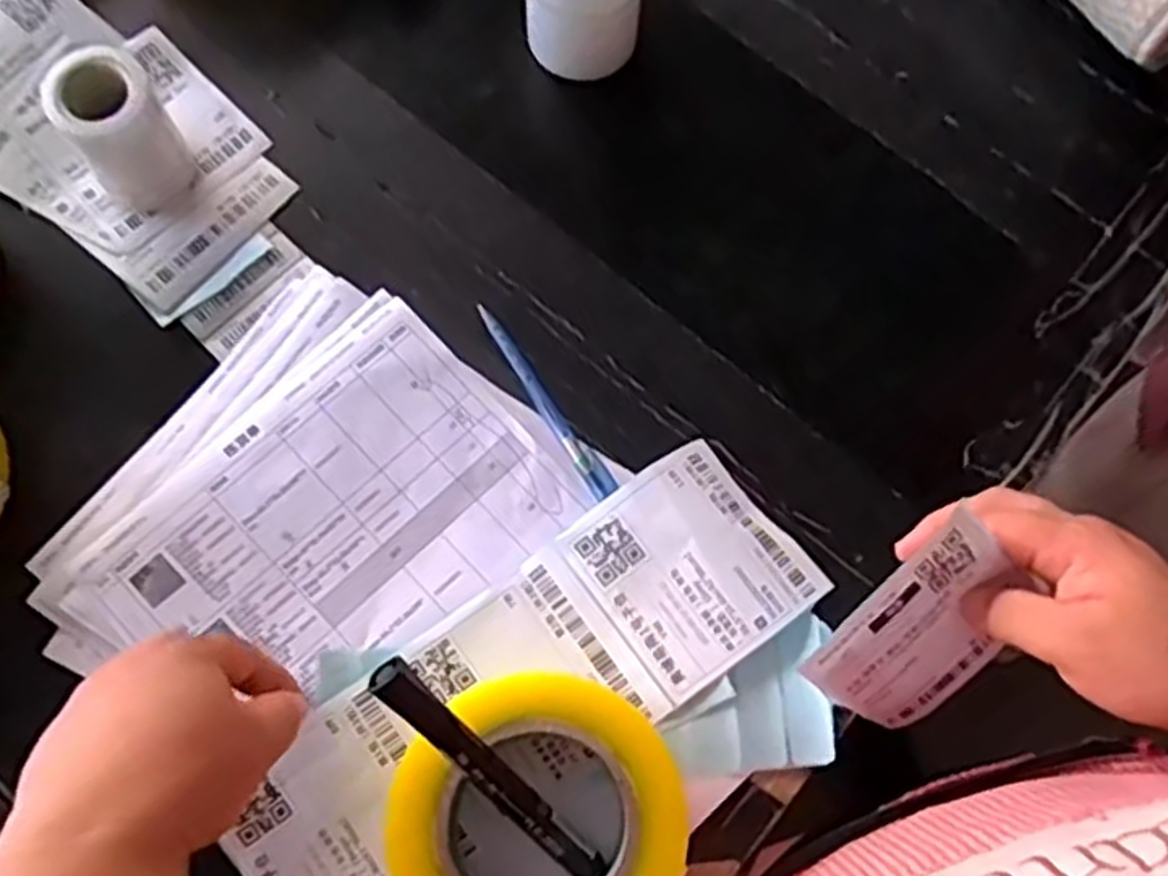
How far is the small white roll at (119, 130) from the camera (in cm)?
49.0
